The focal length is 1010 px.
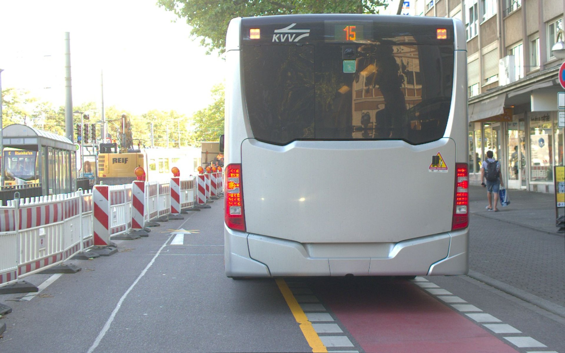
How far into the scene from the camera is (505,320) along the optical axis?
9.95 m

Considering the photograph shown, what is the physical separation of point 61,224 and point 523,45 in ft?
96.6

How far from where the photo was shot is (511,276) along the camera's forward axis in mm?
13625

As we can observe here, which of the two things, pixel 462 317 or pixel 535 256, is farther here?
pixel 535 256

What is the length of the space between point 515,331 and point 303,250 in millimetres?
2143

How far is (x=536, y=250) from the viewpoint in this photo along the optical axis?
17187 millimetres

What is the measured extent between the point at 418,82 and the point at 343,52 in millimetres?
790

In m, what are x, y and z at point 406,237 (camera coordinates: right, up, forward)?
(1.23, -0.63, 9.90)

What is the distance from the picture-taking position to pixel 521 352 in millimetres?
8319

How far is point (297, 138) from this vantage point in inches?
389

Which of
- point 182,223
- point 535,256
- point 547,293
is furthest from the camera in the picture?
point 182,223

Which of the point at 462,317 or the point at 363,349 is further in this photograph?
the point at 462,317

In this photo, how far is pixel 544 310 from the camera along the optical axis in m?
10.7

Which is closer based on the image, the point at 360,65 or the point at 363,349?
the point at 363,349

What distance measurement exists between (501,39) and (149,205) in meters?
25.3

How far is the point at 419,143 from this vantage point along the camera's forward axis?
9.98 metres

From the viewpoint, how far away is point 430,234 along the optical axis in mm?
9899

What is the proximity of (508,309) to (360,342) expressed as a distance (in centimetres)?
264

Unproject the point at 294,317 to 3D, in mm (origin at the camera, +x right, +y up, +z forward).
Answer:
(135, -1429, 10029)

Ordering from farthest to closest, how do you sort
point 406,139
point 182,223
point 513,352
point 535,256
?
1. point 182,223
2. point 535,256
3. point 406,139
4. point 513,352

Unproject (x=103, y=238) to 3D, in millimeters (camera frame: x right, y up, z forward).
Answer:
(-3032, -1116, 17286)

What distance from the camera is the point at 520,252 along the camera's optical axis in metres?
17.0

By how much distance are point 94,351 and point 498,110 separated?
88.4 ft
